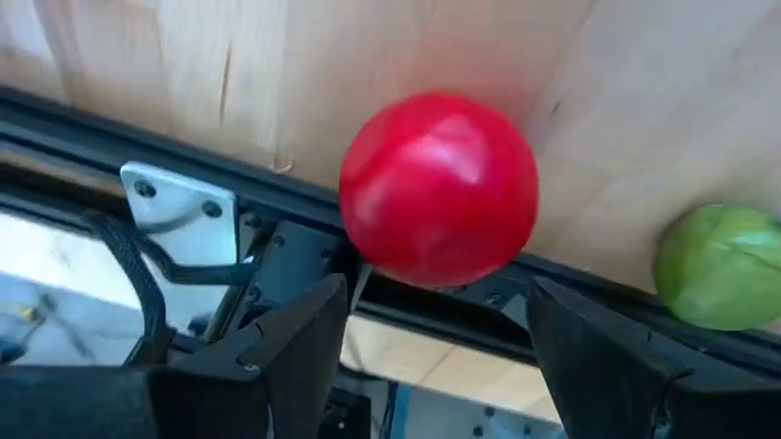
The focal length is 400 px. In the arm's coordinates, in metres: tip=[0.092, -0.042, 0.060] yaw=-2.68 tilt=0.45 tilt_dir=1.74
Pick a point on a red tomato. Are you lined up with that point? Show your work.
Red tomato: at (437, 178)
Spot straight below the gripper: (434, 250)
Offset right in the picture: about -0.001 m
Offset up in the picture: about 0.020 m
Picture right, in the arm's axes = (cos(yaw), sin(yaw)) = (cos(-2.68), sin(-2.68)) = (-0.895, -0.445)
Picture up, in the arm's axes = (-sin(yaw), cos(yaw)) = (0.445, -0.895)
Move = offset right * picture right + offset up * picture up = -0.001 * (-0.895, -0.445) + 0.020 * (0.445, -0.895) = (0.010, -0.017) m
Target = tip + move = (0.092, -0.042) + (0.010, -0.017) = (0.102, -0.059) m
Distance to move = sqrt(0.010^2 + (-0.017)^2) = 0.01972 m
Lined up (within 0.02 m)? 0.01972 < 0.02, so yes
